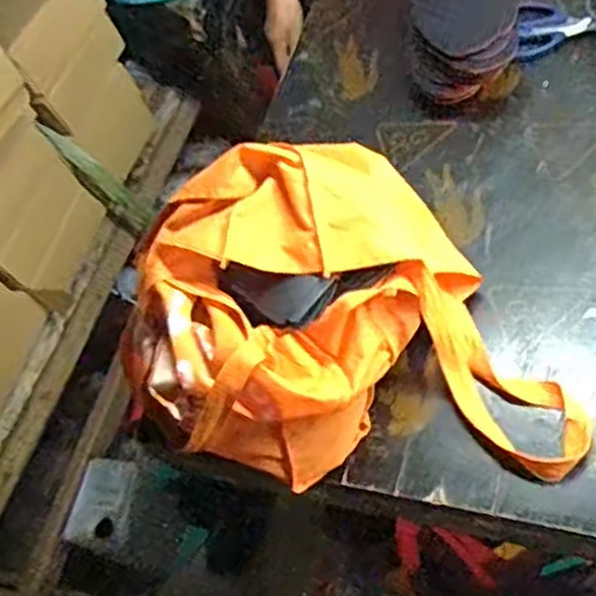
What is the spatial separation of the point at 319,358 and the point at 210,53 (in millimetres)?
950

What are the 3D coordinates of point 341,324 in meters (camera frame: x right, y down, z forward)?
(0.037, 0.023, 0.606)

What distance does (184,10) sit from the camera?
1267 millimetres

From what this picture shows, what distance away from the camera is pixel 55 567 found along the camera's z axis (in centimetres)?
131.9

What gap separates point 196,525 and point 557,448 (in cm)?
104.0

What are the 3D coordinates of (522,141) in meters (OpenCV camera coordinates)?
(0.234, -0.160, 0.764)

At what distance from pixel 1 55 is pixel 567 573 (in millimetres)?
983

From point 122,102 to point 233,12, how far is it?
0.830 feet

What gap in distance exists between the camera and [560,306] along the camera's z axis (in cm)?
65.2

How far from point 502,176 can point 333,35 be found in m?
0.324

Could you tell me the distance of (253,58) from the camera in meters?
1.472

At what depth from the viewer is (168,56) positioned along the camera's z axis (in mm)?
1386

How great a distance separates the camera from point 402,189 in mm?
668

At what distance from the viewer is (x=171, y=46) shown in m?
1.376

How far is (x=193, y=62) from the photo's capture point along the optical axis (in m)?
1.414

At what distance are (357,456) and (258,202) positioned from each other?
234 millimetres

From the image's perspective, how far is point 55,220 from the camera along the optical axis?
122.2 cm

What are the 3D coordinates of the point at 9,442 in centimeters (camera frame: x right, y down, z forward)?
(-44.5, 22.9, 119.5)
